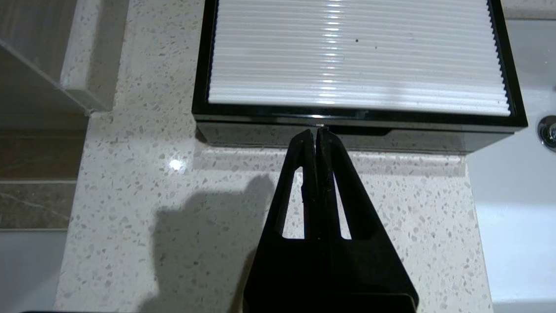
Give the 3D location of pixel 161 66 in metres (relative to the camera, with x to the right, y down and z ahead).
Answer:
(-0.102, -0.079, 0.279)

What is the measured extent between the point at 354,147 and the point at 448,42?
0.349 feet

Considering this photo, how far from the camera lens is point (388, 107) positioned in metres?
0.209

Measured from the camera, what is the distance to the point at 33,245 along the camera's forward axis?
45.0 centimetres

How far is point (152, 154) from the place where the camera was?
0.256 m

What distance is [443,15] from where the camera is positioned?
9.48 inches

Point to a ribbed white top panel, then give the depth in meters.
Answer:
(356, 48), 0.223 meters

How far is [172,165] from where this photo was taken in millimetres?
254

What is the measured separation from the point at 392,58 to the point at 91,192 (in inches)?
9.71

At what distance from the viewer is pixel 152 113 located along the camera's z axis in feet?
0.872

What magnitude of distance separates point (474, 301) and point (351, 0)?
24.5cm

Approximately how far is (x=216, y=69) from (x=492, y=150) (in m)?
0.384

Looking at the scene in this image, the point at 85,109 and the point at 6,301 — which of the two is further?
the point at 6,301

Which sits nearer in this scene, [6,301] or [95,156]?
[95,156]

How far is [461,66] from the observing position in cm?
22.7

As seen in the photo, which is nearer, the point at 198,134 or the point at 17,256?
the point at 198,134

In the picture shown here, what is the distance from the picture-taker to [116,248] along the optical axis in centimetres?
23.5

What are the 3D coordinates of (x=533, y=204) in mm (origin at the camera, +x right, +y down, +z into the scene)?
(322, 61, 384)
